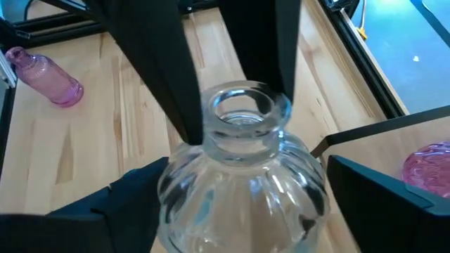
In the hand cam, gripper up or down to aim squarely at the round ribbed pink vase at x=425, y=173? Reply in plain English. -> That's a move down.
Exercise: find the lateral displacement from the fingertips to the round ribbed pink vase at x=425, y=173. In centimeters, please. Reply in plain English. -> Around 16.5 centimetres to the right.
In this picture, how far from the camera is the round ribbed pink vase at x=425, y=173? In centimeters, please. Reply in plain English. -> Depth: 20.2 centimetres.
